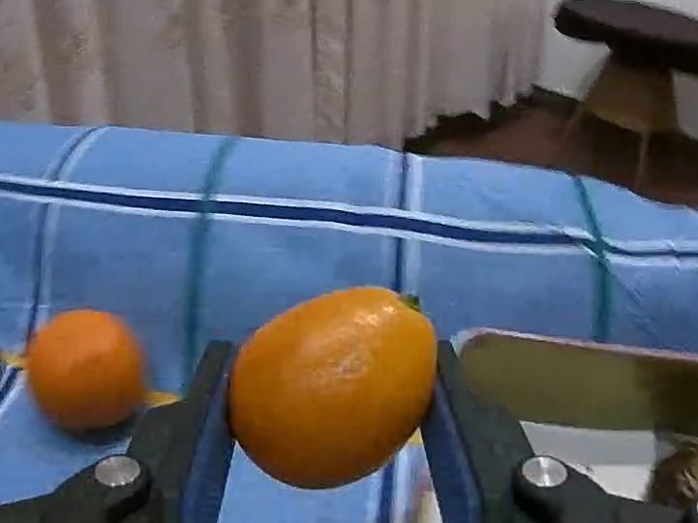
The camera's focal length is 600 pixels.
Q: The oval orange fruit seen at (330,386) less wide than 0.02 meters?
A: No.
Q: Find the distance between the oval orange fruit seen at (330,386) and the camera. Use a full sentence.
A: By my estimate, the oval orange fruit seen at (330,386) is 0.090 meters from the camera.
